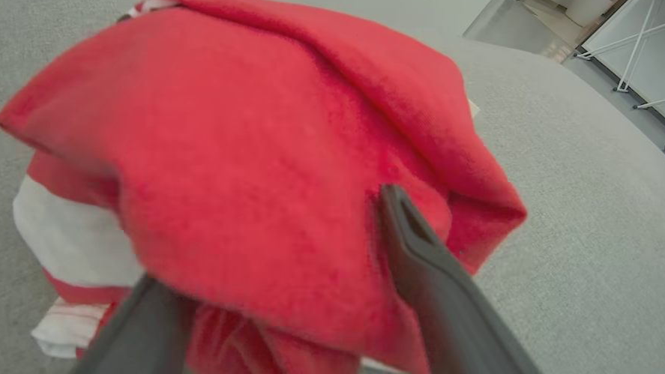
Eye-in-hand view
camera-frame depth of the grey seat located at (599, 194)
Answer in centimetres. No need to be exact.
44 cm.
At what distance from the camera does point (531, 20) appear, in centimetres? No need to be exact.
364 cm.
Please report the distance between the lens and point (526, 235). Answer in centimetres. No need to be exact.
31 cm.
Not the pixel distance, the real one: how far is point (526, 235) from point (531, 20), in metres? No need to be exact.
4.11 m.
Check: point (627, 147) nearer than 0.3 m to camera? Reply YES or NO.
NO.
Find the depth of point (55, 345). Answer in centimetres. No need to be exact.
13 cm.
